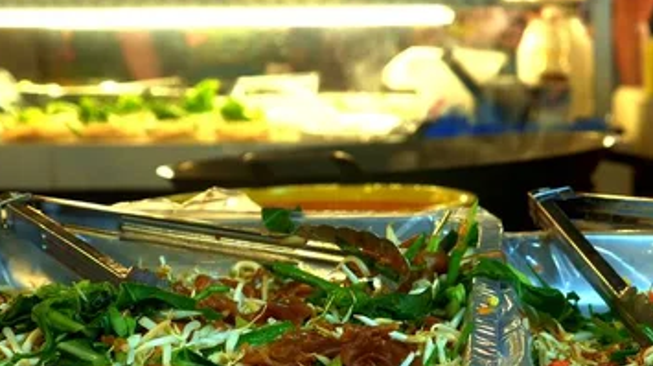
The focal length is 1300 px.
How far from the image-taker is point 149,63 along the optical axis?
576cm

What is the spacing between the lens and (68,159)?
5226 mm

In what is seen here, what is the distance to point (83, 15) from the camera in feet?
18.3

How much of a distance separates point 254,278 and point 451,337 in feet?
1.56

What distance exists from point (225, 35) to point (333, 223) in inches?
128

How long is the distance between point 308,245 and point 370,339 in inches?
20.7

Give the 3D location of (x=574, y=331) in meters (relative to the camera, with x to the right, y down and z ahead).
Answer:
(0.39, 0.23, 2.02)

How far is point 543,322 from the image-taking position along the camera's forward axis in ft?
6.68

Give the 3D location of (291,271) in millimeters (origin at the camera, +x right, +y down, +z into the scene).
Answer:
(-57, 143, 2107)

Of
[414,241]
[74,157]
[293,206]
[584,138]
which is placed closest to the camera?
[414,241]

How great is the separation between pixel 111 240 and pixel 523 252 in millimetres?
776

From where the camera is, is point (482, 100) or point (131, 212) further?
point (482, 100)

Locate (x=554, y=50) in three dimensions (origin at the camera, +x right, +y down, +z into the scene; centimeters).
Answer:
(92, -54, 527)

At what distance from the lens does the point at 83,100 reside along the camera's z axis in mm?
5630

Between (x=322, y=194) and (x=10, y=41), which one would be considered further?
(x=10, y=41)

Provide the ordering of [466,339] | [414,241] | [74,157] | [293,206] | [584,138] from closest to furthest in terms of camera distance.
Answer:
[466,339] → [414,241] → [293,206] → [584,138] → [74,157]

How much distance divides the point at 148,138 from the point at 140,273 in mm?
3279

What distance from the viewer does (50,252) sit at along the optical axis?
2338 millimetres

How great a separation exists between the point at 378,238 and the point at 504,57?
326 centimetres

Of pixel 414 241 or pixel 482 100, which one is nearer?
pixel 414 241

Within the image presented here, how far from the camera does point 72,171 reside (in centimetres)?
524

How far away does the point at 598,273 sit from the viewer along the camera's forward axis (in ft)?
6.71

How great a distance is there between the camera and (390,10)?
210 inches
